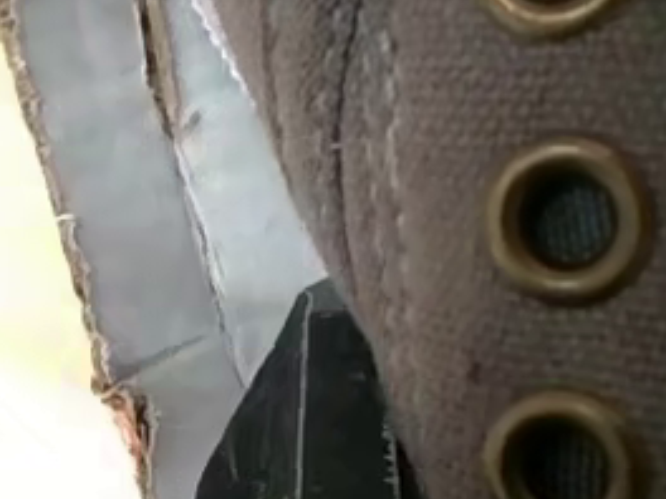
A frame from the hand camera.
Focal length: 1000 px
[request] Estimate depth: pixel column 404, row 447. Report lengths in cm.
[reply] ~7.1 centimeters
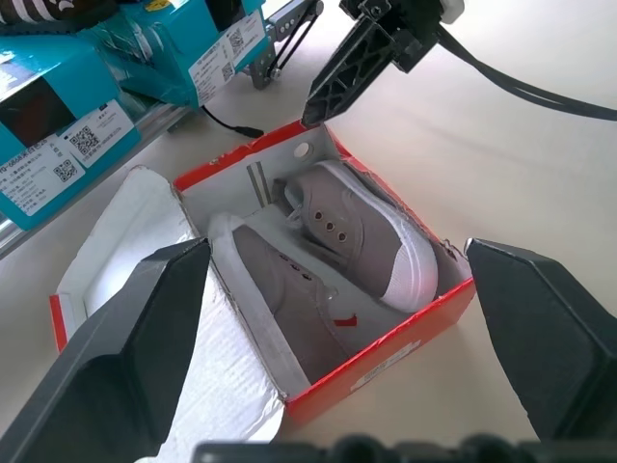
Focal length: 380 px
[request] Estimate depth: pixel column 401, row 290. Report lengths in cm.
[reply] ~26.3 centimeters
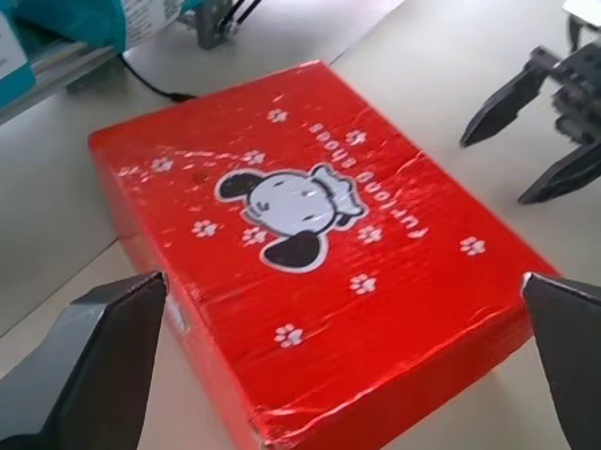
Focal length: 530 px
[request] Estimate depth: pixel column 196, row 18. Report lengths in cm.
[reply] ~47.5 centimeters
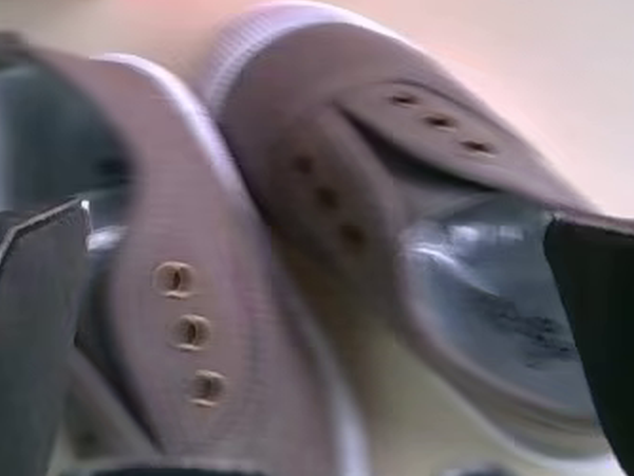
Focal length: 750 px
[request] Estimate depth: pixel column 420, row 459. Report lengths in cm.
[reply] ~20.0 centimeters
